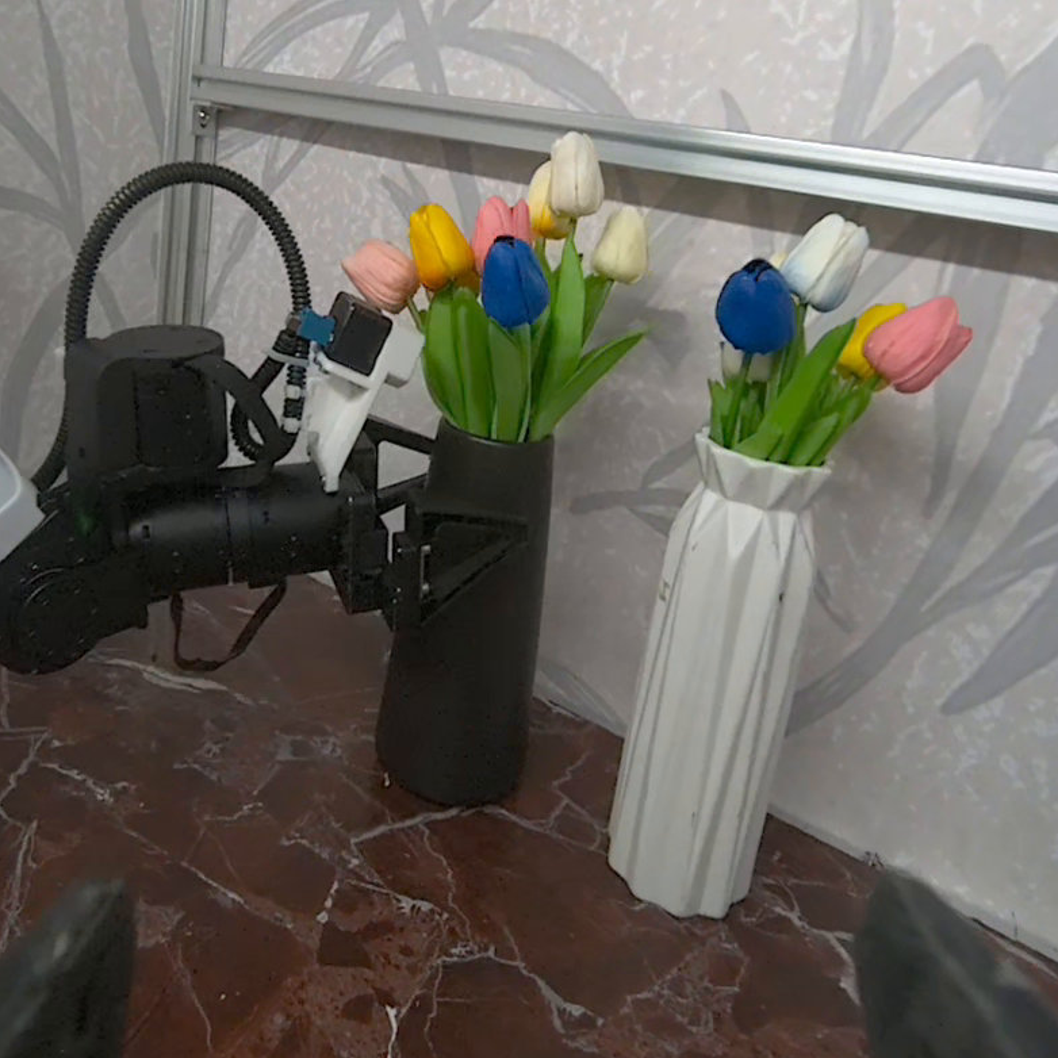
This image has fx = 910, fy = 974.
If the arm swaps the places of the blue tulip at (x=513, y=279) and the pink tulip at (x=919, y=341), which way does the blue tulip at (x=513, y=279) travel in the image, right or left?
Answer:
right
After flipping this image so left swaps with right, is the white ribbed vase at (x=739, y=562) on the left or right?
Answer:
left
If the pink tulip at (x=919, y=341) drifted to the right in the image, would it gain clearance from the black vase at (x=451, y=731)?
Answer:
yes
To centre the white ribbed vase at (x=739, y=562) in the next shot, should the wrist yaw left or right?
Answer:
right
